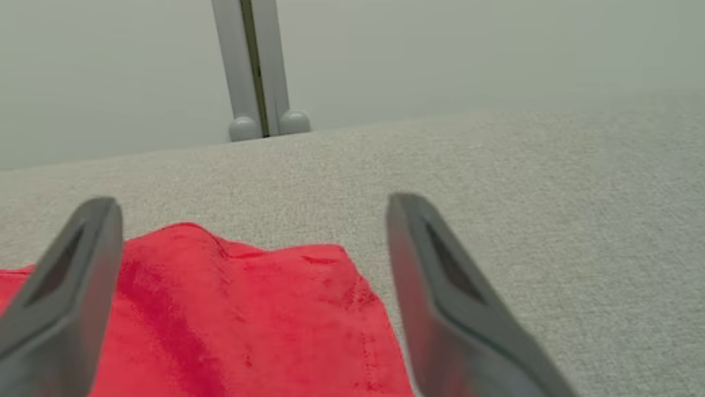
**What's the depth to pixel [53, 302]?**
8.0 cm

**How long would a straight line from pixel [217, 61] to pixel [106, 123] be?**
18.5 cm

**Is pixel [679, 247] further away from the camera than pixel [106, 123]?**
No

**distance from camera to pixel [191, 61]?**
87.0 cm

